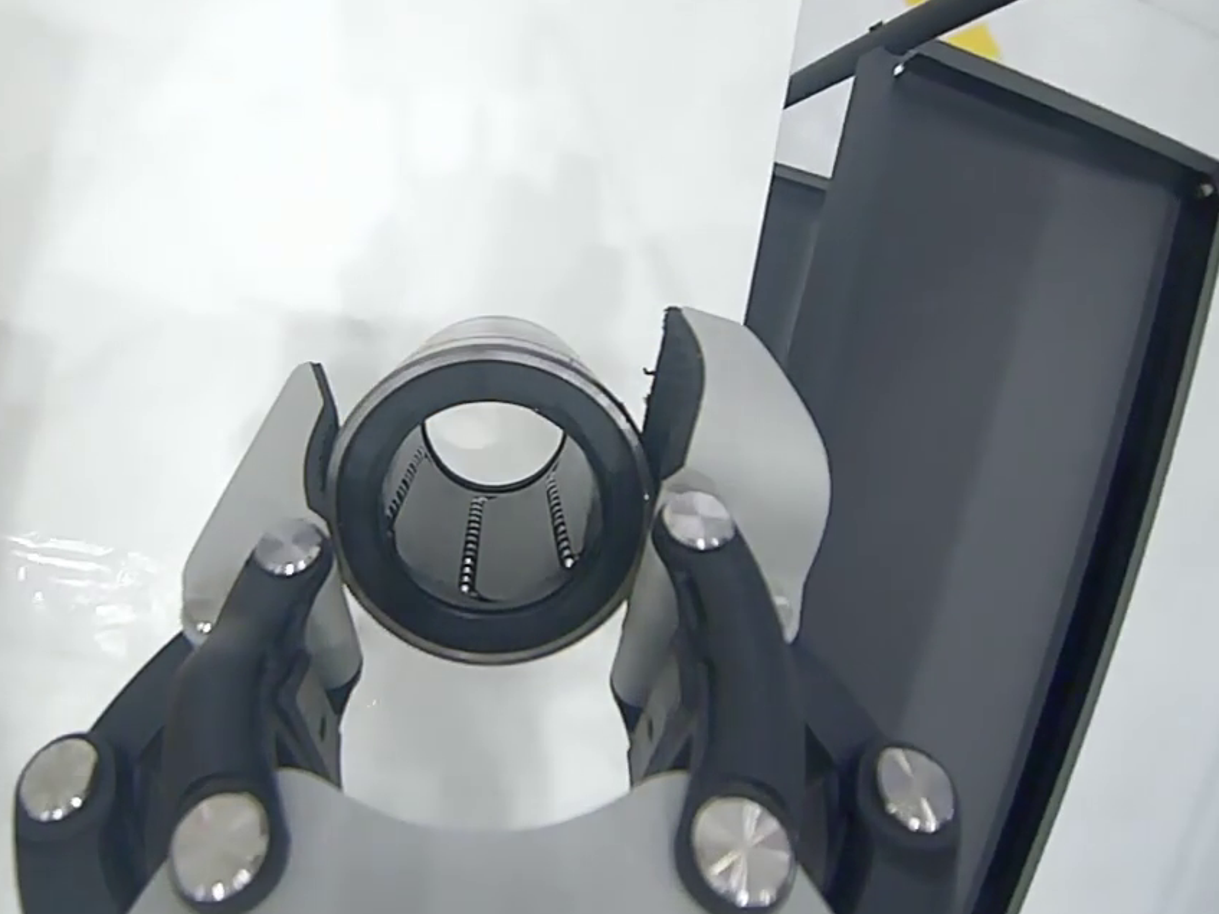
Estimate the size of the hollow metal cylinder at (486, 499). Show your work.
Real size ≈ 4.8 cm
Opposite edges: (379, 383), (601, 623)
Size in the image = √((601 - 379)² + (623 - 383)²) = 327 px
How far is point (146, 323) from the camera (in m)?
0.223
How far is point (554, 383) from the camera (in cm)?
10.0
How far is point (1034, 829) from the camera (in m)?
0.570
